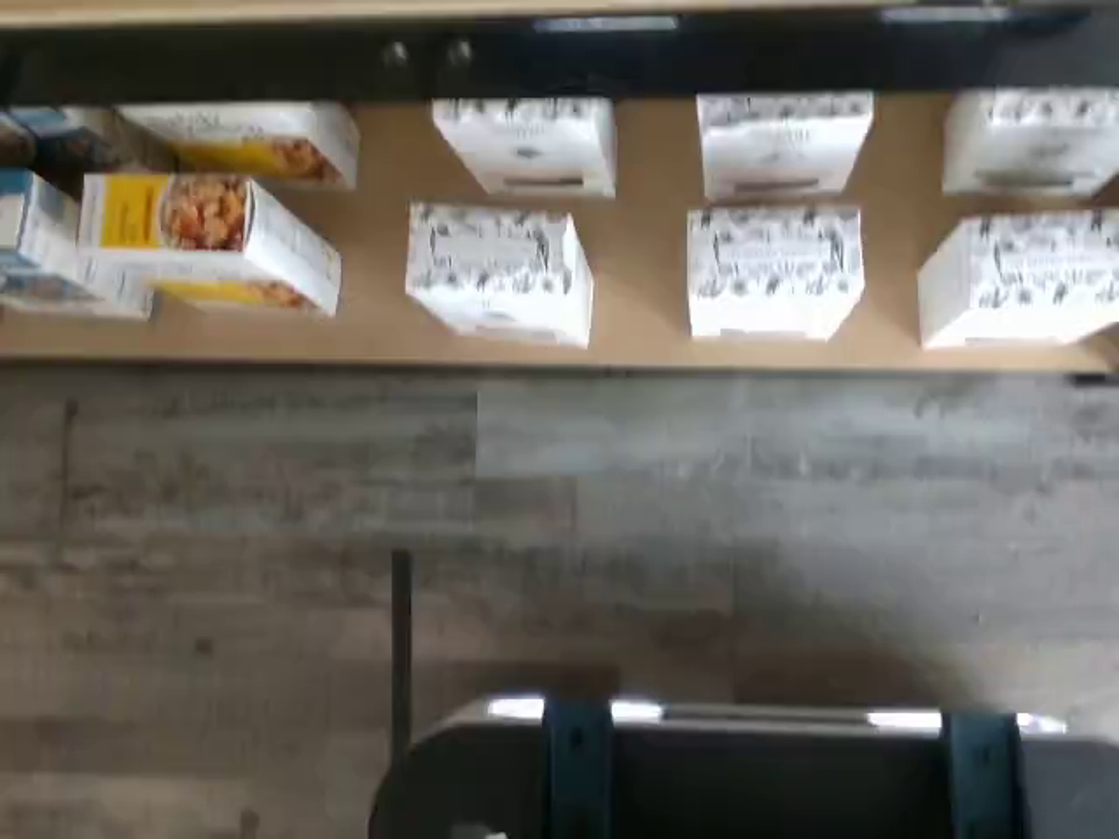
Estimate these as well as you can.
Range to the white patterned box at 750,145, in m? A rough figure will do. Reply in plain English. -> The white patterned box at 750,145 lies at roughly 0.82 meters from the camera.
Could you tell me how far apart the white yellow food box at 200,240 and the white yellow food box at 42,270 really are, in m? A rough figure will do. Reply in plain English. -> The white yellow food box at 200,240 and the white yellow food box at 42,270 are 0.16 meters apart.
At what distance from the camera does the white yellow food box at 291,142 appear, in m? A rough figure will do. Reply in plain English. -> In this image, the depth of the white yellow food box at 291,142 is roughly 0.90 meters.
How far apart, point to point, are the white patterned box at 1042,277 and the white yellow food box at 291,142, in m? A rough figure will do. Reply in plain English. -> Measured in 3D, the distance from the white patterned box at 1042,277 to the white yellow food box at 291,142 is 0.61 meters.
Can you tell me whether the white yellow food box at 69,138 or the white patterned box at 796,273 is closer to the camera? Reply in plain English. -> Weighing the white yellow food box at 69,138 against the white patterned box at 796,273 for camera distance, the nearer is the white patterned box.
